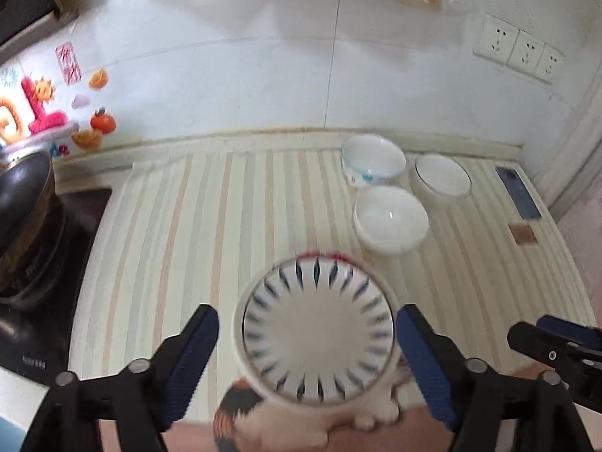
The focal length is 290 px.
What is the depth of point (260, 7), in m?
0.325
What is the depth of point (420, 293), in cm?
40.6
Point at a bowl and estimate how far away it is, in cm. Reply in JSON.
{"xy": [390, 221], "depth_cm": 47.9}
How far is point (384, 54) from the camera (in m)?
0.410
